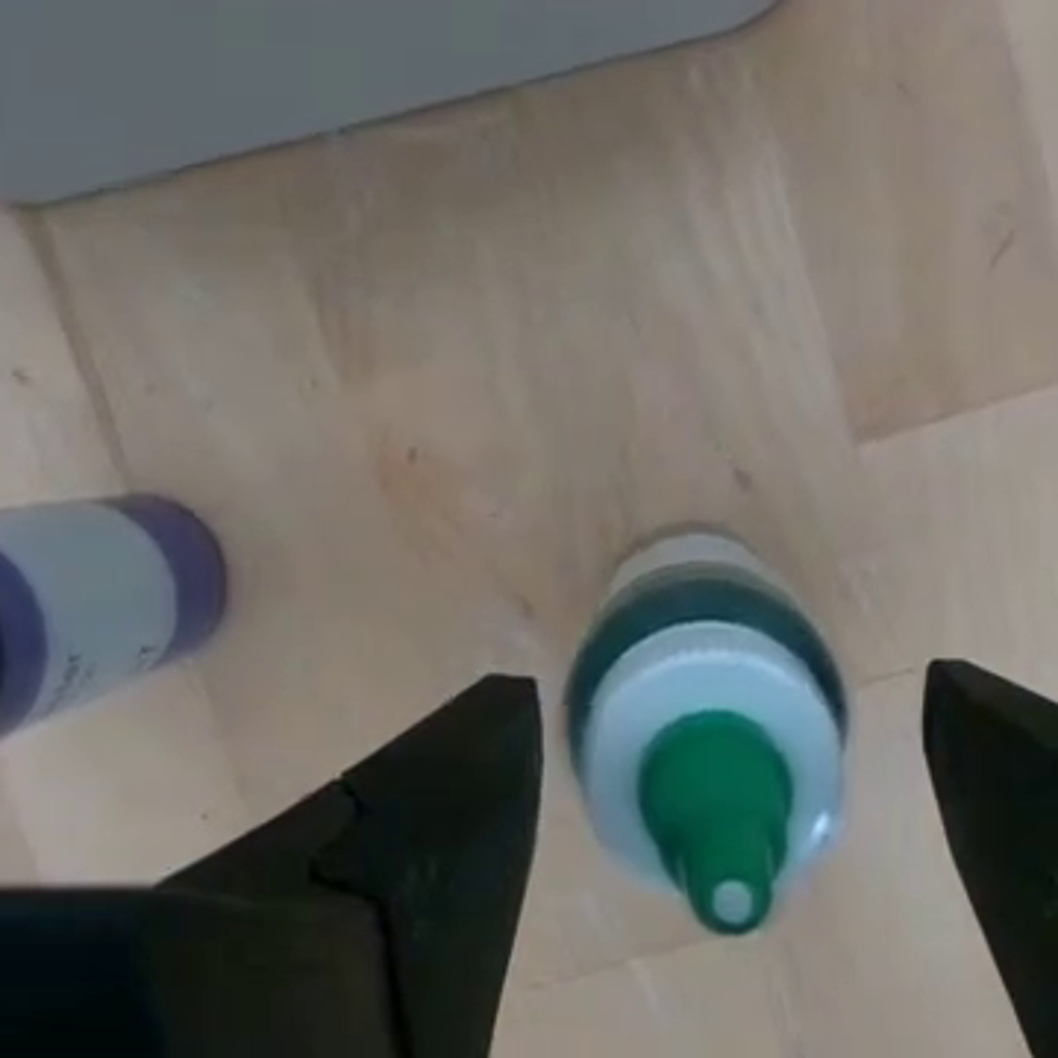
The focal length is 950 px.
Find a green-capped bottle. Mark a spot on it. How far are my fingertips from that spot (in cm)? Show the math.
Where the fingertips would meet: at (737, 694), depth ≈ 10.9 cm
Green-capped bottle: at (709, 730), depth ≈ 8.6 cm
Ahead = object depth - fingertip depth = 8.6 - 10.9 = -2.3 cm
Right of the fingertips ≈ -0.5 cm
Down from the fingertips ≈ -0.1 cm
Total distance = √(ahead² + right² + down²) = √((-2.3)² + (-0.5)² + (-0.1)²) = 2.4 cm
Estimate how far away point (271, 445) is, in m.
0.189
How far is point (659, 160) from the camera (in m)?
0.183
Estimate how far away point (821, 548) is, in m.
0.189
